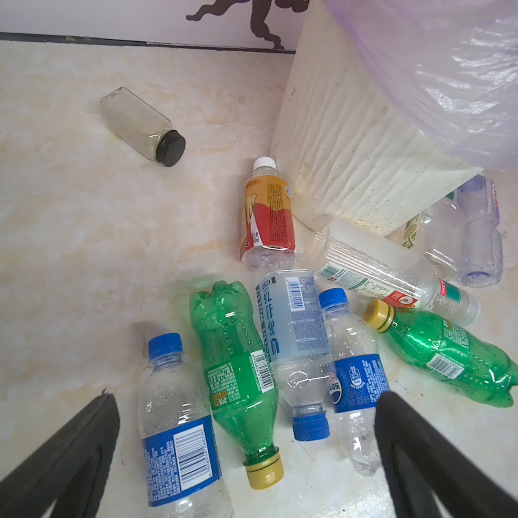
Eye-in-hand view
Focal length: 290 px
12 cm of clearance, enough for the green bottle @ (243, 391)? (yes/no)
Yes.

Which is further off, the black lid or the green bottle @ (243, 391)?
The black lid.

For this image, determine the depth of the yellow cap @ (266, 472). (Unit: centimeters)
22.8 cm.

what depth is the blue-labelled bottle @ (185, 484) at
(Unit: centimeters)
20.1 cm.

